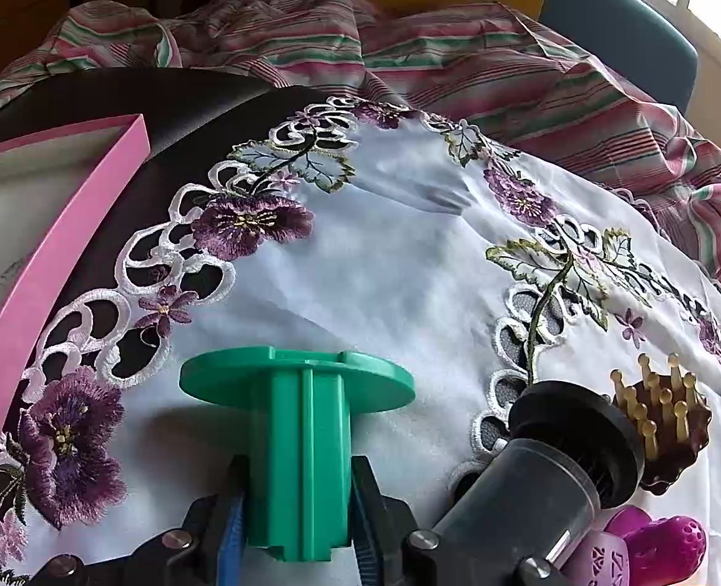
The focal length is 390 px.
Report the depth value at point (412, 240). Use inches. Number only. 8.1
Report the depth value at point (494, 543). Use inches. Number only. 3.3
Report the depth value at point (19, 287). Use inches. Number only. 4.0
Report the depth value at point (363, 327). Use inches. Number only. 6.4
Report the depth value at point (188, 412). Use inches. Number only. 4.7
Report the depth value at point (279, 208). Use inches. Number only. 7.9
